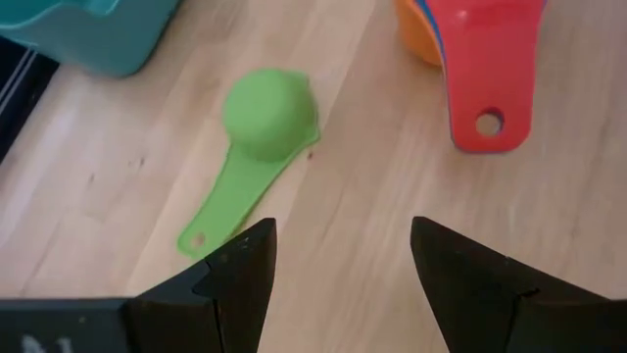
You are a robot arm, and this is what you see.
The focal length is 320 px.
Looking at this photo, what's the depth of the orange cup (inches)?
around 6.9 in

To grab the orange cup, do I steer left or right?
right

